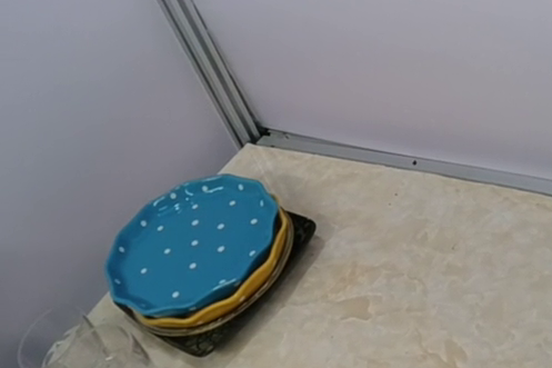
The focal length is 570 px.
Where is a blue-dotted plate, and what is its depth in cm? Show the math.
Location: (183, 254)
Edge pixels: (113, 295), (272, 198)
Size in the image = √((272 − 113)² + (295 − 198)²) = 186 px
Actual size ≈ 19.5 cm
Distance from the camera = focal length × actual size / size in the image = 570 × 19.5 / 186 = 59.8 cm
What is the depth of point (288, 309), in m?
0.57
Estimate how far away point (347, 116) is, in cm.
71.6
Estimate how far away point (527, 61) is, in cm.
50.0
